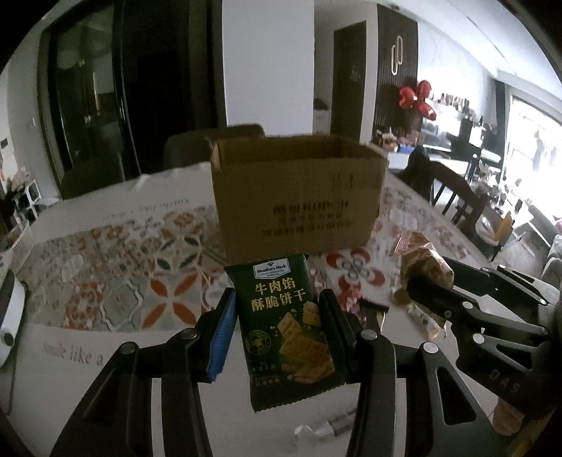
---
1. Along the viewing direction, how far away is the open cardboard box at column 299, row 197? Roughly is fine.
0.26 m
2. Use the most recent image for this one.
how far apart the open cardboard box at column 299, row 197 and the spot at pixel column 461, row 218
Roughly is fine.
0.59 m
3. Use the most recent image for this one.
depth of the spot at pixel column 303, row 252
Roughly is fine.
0.32 m
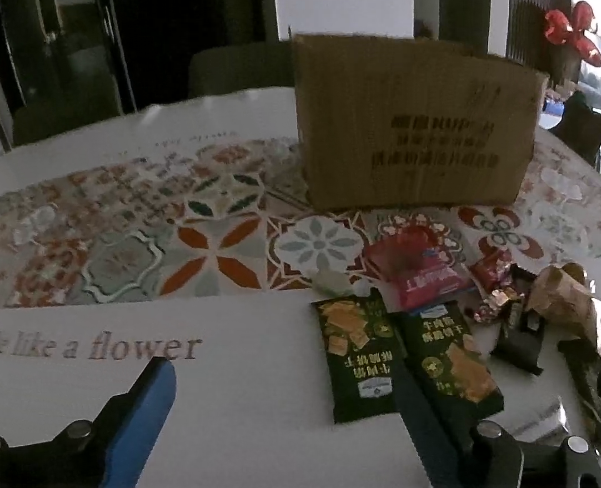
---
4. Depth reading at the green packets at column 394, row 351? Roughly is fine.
0.20 m
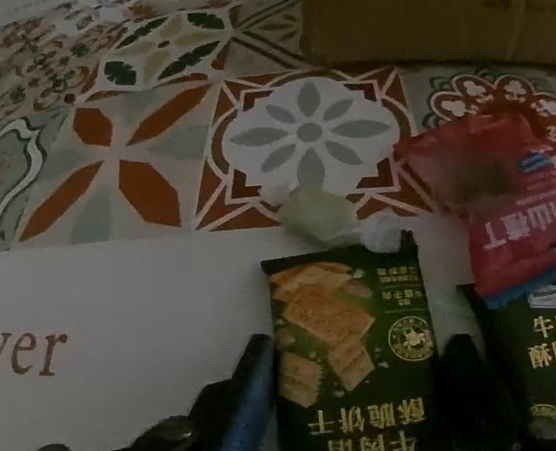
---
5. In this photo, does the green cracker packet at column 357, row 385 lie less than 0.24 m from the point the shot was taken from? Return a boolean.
true
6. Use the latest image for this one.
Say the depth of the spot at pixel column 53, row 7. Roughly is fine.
0.36 m
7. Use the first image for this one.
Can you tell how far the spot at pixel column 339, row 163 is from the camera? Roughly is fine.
0.24 m
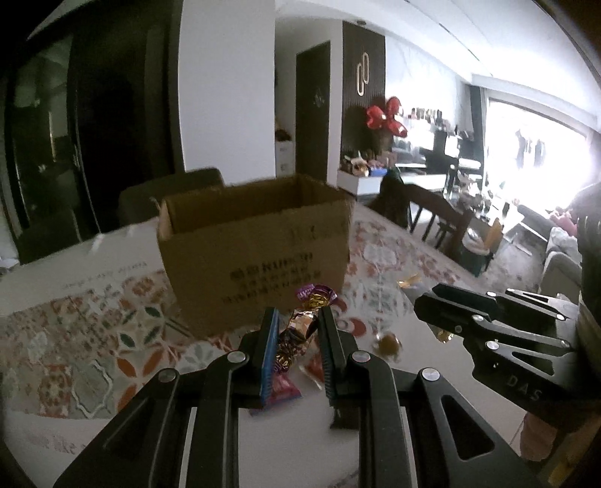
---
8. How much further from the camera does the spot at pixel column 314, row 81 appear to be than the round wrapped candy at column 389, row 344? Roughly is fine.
2.24 m
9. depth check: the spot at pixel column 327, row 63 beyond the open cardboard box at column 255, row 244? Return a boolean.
true
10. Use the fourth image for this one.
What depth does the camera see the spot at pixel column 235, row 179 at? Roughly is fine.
1.41 m
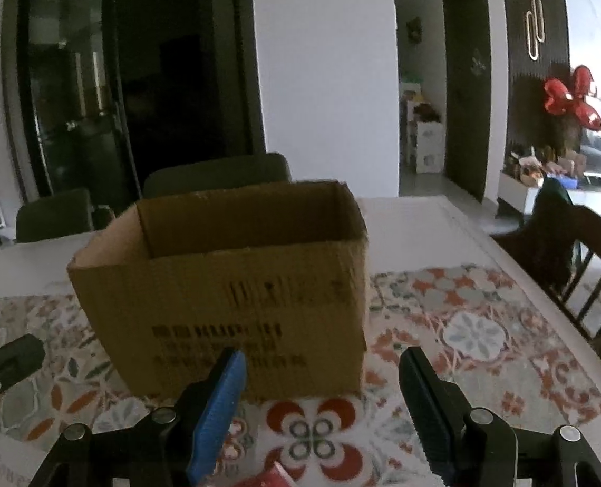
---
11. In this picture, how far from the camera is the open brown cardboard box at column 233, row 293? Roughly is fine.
0.21 m
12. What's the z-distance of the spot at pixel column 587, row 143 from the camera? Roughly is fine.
1.84 m
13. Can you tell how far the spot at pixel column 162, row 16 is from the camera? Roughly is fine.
1.23 m
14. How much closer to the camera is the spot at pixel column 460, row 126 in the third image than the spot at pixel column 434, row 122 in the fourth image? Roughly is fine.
2.57 m
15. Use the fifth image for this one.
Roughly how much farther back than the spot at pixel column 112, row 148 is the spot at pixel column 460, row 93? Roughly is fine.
1.24 m
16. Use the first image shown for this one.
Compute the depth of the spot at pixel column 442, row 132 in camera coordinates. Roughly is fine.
2.26 m
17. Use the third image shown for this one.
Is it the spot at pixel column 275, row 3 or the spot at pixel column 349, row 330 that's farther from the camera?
the spot at pixel column 275, row 3
